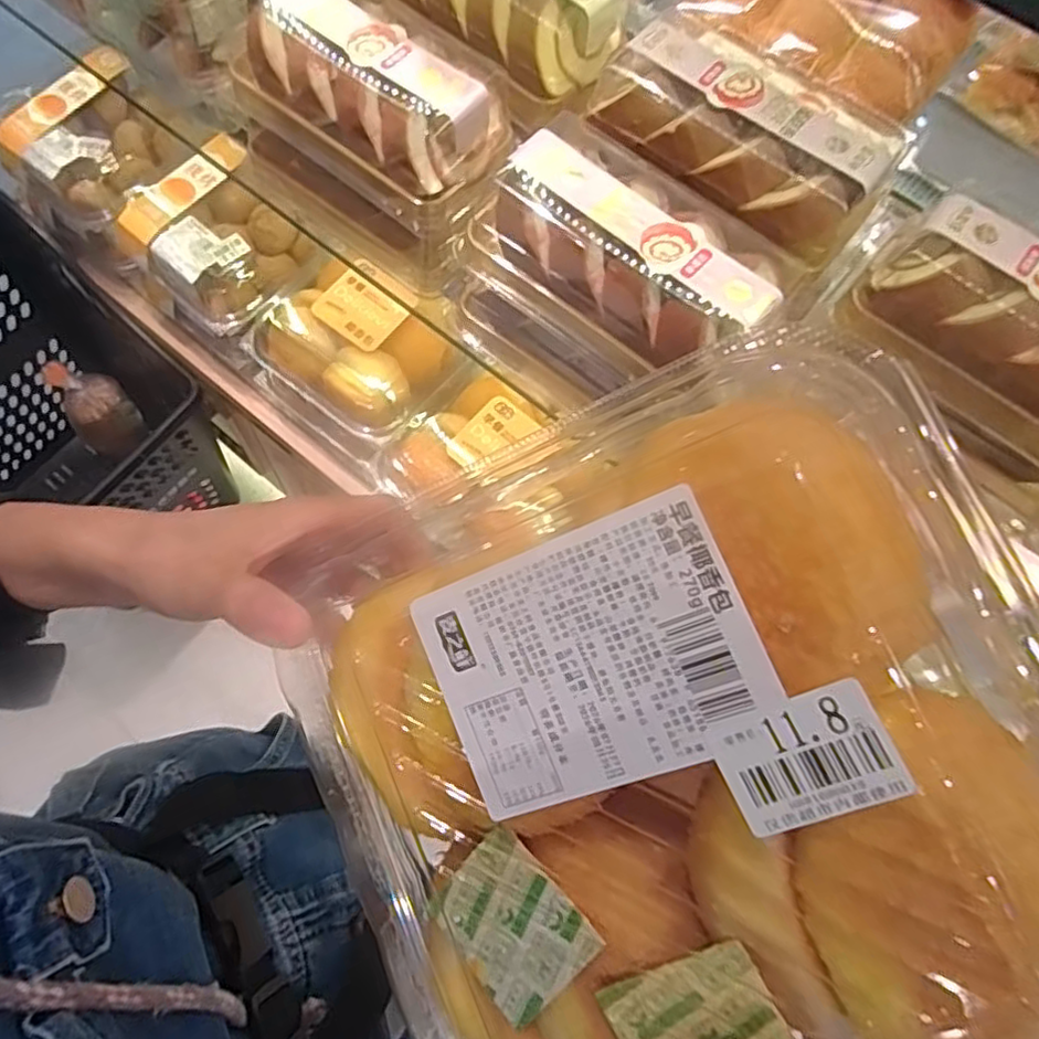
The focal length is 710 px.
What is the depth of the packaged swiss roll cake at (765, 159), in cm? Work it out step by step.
Edges: (620, 50), (867, 210)
True span ~ 19.3 cm
Apparent span = sqrt((867 - 620)**2 + (210 - 50)**2) = 294 px
Depth = focal length * true span / apparent span = 710 * 19.3 / 294 = 46.6 cm
